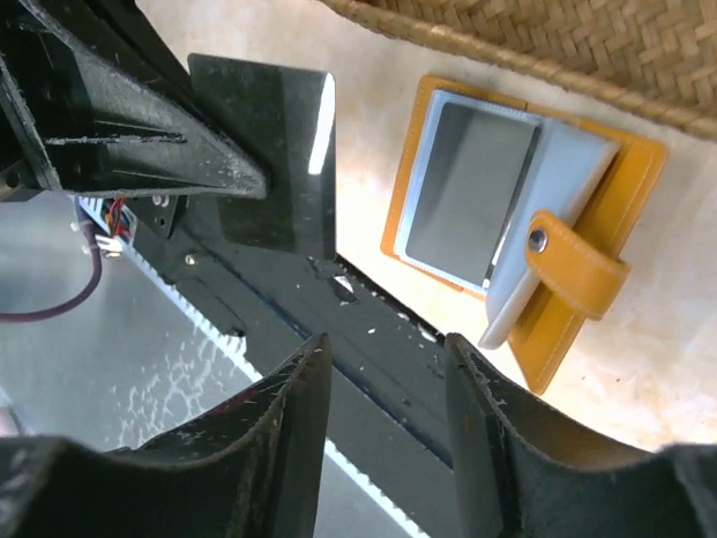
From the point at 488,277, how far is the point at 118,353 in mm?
395

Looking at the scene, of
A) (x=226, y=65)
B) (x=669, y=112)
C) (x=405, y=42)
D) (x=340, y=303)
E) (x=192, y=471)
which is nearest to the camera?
(x=192, y=471)

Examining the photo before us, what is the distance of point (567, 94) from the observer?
0.226m

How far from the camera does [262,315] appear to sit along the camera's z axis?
0.368 m

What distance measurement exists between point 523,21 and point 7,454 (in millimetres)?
256

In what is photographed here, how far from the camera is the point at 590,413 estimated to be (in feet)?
0.802

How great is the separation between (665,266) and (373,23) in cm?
17.2

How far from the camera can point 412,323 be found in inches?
11.76

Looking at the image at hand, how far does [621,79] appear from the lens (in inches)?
8.23

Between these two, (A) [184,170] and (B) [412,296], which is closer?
(A) [184,170]

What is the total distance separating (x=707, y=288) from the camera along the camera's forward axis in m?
0.204

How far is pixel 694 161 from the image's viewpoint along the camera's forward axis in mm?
199

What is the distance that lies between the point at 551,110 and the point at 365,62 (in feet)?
0.373

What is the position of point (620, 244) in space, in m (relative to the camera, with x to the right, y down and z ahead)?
(0.092, -0.009, 0.167)

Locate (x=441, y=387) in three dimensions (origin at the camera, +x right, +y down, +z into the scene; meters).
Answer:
(0.050, 0.070, 0.294)

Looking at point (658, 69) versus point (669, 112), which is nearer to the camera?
point (669, 112)

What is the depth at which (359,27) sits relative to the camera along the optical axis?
0.287 m

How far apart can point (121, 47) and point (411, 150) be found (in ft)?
0.482

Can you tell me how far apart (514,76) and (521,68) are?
59mm

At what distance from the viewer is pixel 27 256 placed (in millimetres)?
582

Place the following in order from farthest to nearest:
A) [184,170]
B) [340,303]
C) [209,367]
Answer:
[209,367] → [340,303] → [184,170]

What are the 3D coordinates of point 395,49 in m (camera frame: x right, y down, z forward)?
(0.021, -0.122, 0.276)

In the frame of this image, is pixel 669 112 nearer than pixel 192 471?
No
